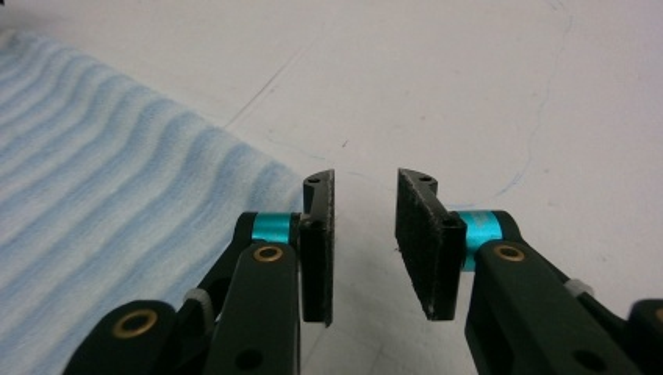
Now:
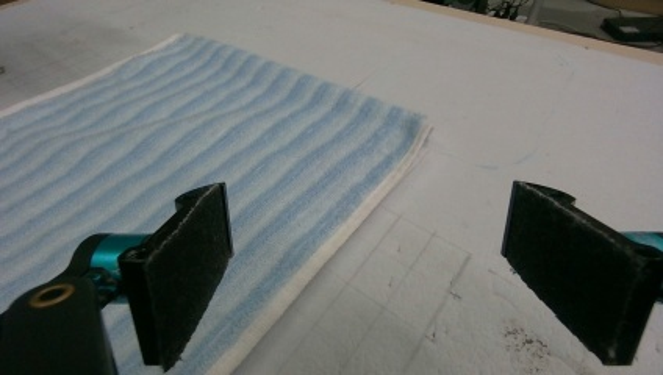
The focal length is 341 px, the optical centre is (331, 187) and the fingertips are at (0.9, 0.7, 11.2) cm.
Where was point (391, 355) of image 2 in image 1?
out of view
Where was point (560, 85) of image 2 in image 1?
[554, 43]
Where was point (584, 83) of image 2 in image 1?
[587, 36]
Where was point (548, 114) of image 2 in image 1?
[540, 97]
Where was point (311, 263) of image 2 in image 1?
out of view
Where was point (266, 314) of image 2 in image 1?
out of view
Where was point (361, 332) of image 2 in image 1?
out of view
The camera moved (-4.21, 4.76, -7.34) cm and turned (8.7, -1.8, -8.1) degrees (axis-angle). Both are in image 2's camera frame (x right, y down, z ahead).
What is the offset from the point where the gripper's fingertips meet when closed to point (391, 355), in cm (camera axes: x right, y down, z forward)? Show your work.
Match in image 1: out of view, so can't triangulate
Depth ≈ 13.6 cm
Right of the camera = (x - centre x) · depth / focal length = (391 - 331) · 13.6 / 341 = 2.4 cm
Down from the camera = (y - centre y) · depth / focal length = (355 - 187) · 13.6 / 341 = 6.7 cm
Offset = (right, down, depth) - fingertips = (2.4, 6.7, 13.6) - (0.9, 0.7, 11.2) = (1.5, 6.0, 2.4) cm
Between the fingers? no
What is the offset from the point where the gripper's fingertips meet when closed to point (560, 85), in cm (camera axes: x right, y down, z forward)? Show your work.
Match in image 1: (554, 43)
Lens distortion: small
With the camera's turn undone = (554, 43) rotated by (-8.7, 1.8, 8.1) degrees = (574, 130)
Shift in y = 130 - 85 = 45 px
Pixels from centre = 130 - 187 = -57 px
Depth = (focal length · move down - pixels from centre · move ahead) / shift = (341 · 4.76 - (-57) · (-7.34)) / 45 = (1623.16 - 418.38) / 45 = 1204.78 / 45 = 26.8 cm
Right of the camera ≈ 18.3 cm
Down from the camera ≈ -8.1 cm
Offset = (right, down, depth) - fingertips = (18.3, -8.1, 26.8) - (0.9, 0.7, 11.2) = (17.4, -8.8, 15.6) cm
Between the fingers? no
